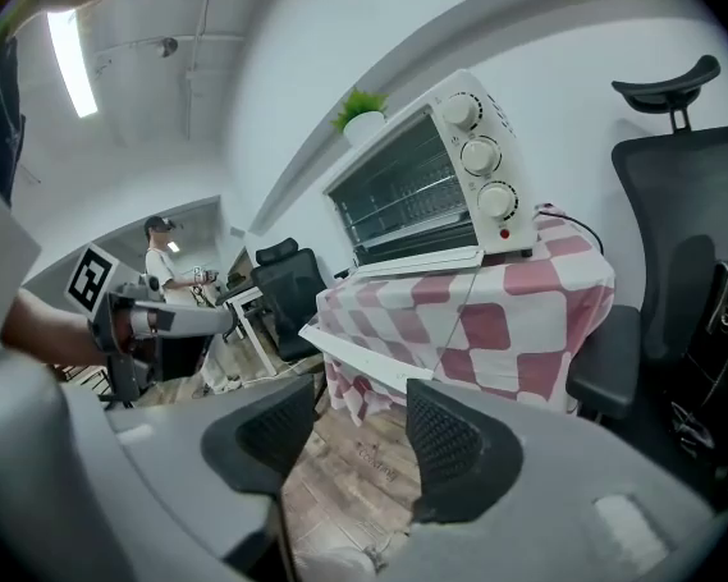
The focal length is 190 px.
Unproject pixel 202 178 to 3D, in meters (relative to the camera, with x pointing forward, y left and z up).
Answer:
(1.919, 2.178, 1.527)

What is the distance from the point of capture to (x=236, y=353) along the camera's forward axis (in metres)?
2.293

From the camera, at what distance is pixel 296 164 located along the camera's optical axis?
1.156 metres

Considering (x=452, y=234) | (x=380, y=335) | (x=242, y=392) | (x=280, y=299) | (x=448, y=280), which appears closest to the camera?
(x=242, y=392)

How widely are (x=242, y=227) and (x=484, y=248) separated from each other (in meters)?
2.852

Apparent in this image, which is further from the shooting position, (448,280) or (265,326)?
(265,326)

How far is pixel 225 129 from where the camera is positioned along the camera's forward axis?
163.9 centimetres

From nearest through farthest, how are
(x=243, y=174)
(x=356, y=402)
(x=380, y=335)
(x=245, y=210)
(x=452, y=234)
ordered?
(x=452, y=234)
(x=380, y=335)
(x=356, y=402)
(x=243, y=174)
(x=245, y=210)

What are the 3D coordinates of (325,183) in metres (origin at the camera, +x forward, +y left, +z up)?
(0.441, 0.095, 0.270)

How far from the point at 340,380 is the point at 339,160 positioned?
1.147 meters

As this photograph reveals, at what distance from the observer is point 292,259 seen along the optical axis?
146.8cm

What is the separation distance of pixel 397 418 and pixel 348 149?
1436 mm

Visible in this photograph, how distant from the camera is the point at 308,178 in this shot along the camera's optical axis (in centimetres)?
125.7

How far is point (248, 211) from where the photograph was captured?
1989mm

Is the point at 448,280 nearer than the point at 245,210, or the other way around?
the point at 448,280

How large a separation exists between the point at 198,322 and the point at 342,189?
17.05 inches

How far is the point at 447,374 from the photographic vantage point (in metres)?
0.325

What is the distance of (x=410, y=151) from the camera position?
0.324 m

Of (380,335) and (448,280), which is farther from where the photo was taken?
(380,335)

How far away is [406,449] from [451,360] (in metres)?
0.664

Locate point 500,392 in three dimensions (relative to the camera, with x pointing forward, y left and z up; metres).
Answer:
(0.261, -0.225, -0.166)

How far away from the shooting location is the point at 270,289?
4.389 ft

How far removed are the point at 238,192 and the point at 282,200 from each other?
3.201 feet
